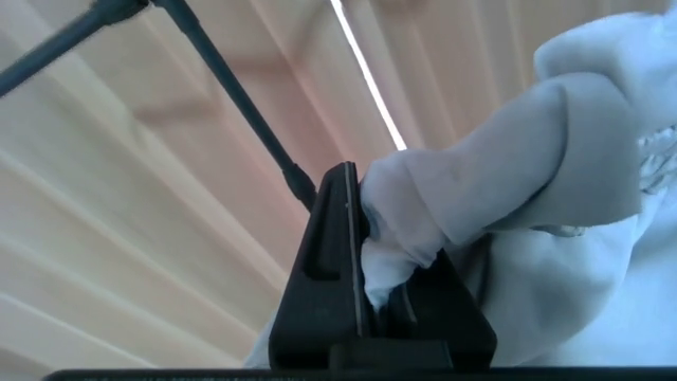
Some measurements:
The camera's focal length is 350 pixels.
Checking: how far is point column 402, row 98 from my camera right now?
=> 56.5 cm
How far back from the lens is point column 284, row 236?
=> 73.6 cm
Estimate the distance between the camera and point column 74, row 286.
=> 77.7 cm
point column 73, row 235 or point column 219, row 325 nearer to camera
=> point column 73, row 235
